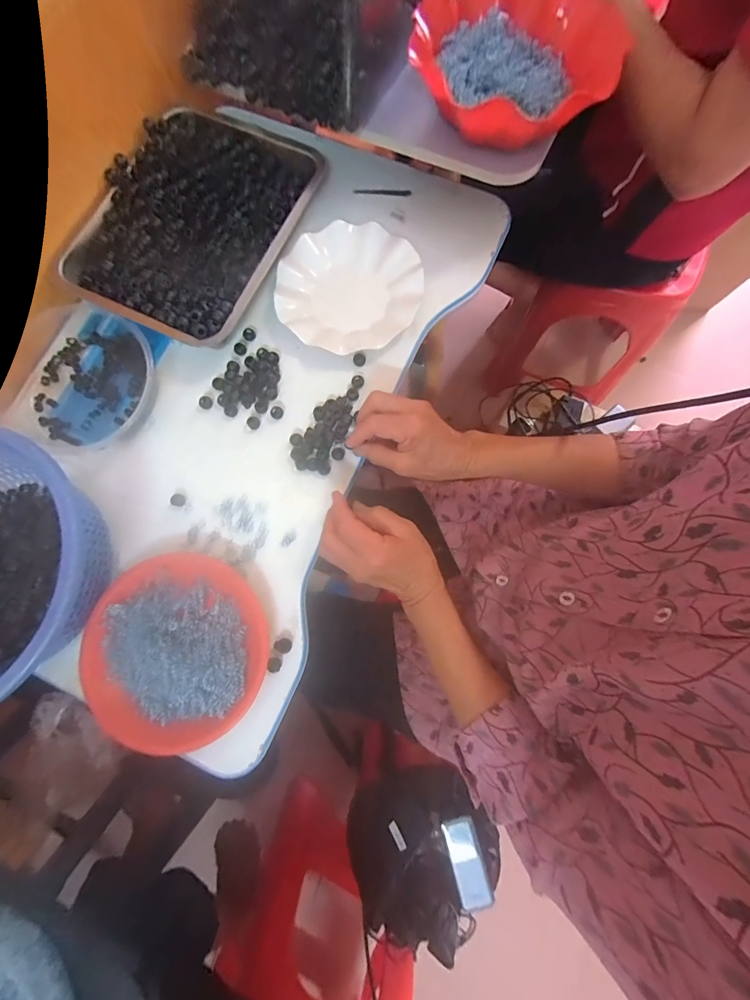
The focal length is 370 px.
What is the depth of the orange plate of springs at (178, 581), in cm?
40.0
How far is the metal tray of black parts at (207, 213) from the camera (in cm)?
48.1
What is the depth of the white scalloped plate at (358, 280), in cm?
48.0
